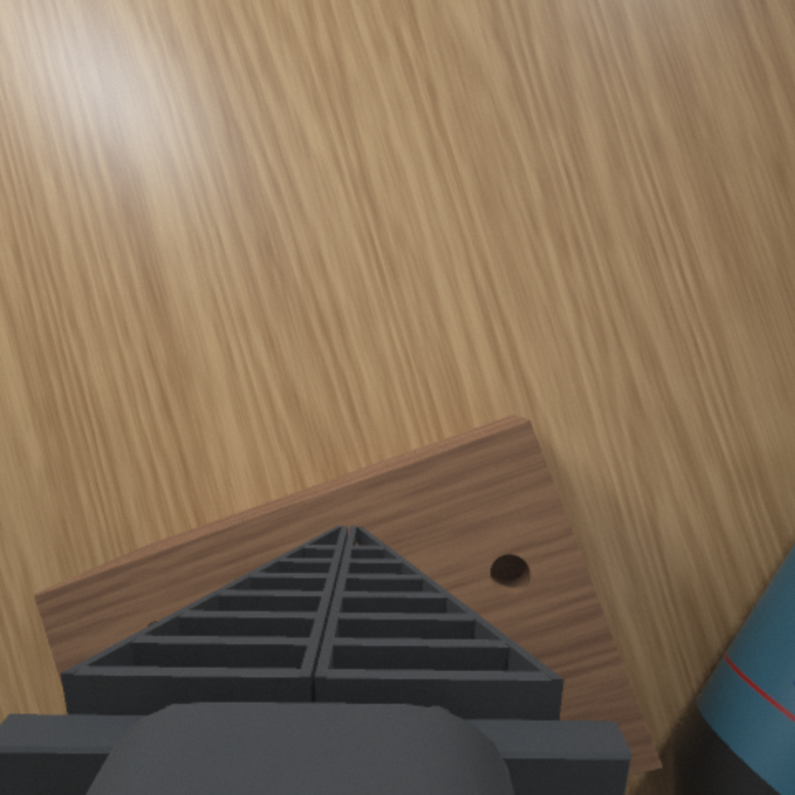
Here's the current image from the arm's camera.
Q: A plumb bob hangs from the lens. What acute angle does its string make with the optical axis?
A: 8°.
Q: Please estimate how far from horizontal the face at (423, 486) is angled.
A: 0°.
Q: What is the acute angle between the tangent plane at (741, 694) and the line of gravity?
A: 11°.
